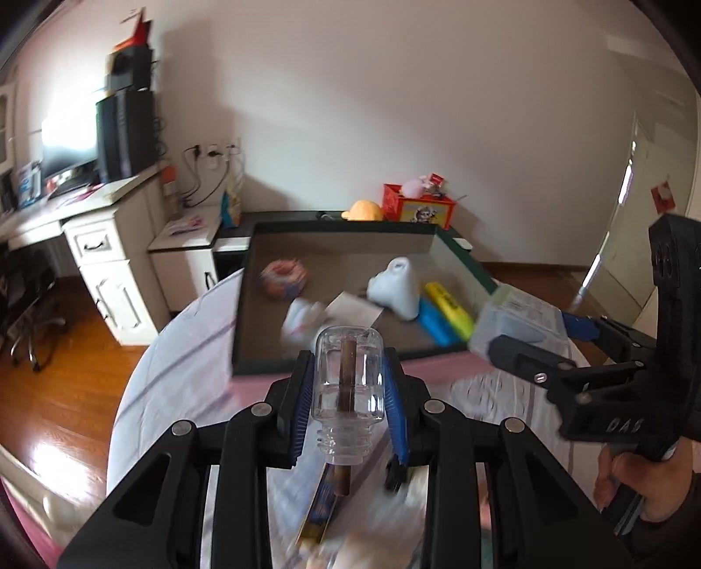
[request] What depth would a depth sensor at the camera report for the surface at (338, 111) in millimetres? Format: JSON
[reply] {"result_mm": 1077}
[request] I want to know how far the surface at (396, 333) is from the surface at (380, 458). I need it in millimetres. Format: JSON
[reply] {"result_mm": 137}
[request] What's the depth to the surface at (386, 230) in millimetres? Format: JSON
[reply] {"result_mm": 392}
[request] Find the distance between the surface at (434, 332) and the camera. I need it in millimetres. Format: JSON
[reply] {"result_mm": 277}
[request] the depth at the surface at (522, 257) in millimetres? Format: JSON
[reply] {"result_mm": 1881}
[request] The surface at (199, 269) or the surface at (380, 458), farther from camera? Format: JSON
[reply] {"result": "surface at (199, 269)"}
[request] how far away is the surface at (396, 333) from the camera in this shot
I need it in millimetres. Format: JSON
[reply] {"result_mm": 283}
